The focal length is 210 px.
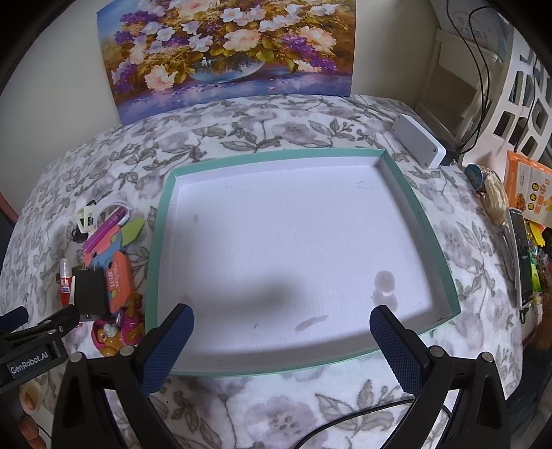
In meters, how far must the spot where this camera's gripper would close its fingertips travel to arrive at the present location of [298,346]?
0.07

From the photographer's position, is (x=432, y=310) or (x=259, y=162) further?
(x=259, y=162)

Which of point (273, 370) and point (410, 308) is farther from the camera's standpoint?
point (410, 308)

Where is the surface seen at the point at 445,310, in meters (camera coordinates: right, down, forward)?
(0.174, 0.070, 0.164)

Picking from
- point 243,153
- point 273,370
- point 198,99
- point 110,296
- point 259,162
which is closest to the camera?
point 273,370

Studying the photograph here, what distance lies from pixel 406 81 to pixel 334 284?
611mm

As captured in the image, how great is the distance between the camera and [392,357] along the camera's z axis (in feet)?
0.25

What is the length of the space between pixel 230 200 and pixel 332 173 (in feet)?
0.44

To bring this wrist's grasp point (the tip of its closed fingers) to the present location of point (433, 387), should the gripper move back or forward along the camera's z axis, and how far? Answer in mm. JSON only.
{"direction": "back", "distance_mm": 87}

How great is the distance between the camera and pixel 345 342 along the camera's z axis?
0.546ft

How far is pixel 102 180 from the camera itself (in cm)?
27.1

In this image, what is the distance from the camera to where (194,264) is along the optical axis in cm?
20.4

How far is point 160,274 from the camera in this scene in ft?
0.61

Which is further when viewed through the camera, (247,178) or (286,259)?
(247,178)

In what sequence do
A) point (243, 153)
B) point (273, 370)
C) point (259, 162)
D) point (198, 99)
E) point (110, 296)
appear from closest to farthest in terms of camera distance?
1. point (273, 370)
2. point (110, 296)
3. point (259, 162)
4. point (243, 153)
5. point (198, 99)

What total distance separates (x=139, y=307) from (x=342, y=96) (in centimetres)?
54.2

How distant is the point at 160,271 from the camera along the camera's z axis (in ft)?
0.61

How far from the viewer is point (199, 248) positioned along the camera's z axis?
0.21 m

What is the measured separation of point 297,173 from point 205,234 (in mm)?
135

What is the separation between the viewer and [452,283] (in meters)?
0.16

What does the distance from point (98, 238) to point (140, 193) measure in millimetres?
95

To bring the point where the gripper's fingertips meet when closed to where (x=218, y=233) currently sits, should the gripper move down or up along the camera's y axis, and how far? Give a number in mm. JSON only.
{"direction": "up", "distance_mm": 47}

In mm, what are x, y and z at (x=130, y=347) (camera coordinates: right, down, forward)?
(-60, 42, 63)

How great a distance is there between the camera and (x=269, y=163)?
252mm

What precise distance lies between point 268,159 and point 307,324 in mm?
192

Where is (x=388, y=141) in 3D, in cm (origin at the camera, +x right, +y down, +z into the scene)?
(19.3, -18.1, 30.9)

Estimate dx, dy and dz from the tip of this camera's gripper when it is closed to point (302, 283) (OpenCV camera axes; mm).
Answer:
(20, 0, 64)
